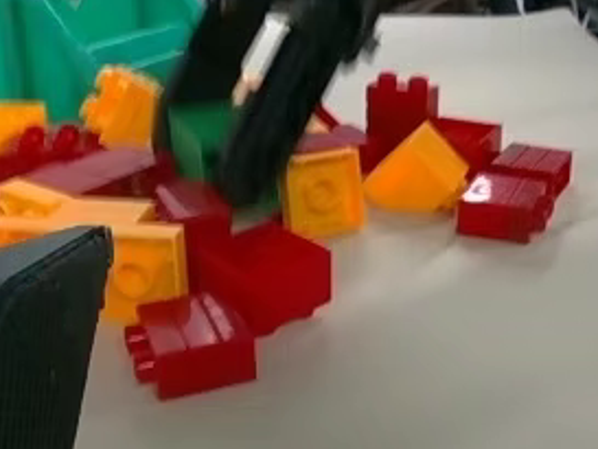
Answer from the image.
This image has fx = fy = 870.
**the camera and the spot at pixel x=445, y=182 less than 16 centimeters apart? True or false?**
False

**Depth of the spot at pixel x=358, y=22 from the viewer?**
28.4 centimeters

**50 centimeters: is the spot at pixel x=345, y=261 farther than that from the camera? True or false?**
False

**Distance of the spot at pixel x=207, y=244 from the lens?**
27.6 centimeters

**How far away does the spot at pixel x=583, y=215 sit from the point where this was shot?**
35.8 centimeters

